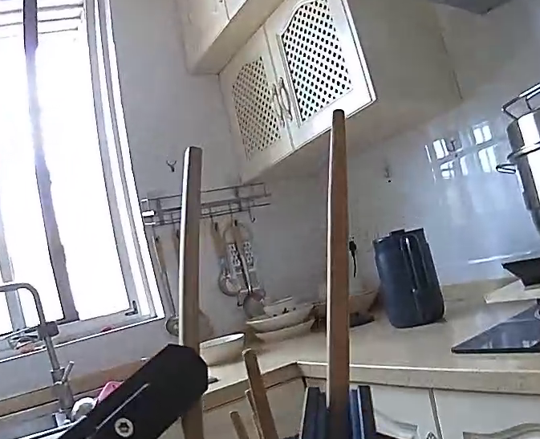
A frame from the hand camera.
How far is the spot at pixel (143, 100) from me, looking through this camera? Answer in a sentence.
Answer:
The estimated depth of the spot at pixel (143, 100) from the camera is 167 centimeters.
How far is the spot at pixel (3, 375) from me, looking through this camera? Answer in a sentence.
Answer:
The estimated depth of the spot at pixel (3, 375) from the camera is 126 centimeters.
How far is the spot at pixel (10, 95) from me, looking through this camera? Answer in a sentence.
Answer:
The estimated depth of the spot at pixel (10, 95) from the camera is 156 centimeters.
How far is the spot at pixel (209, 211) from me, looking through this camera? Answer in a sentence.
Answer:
The estimated depth of the spot at pixel (209, 211) from the camera is 169 centimeters.
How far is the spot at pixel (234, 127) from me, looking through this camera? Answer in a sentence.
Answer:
The estimated depth of the spot at pixel (234, 127) from the camera is 176 centimeters.
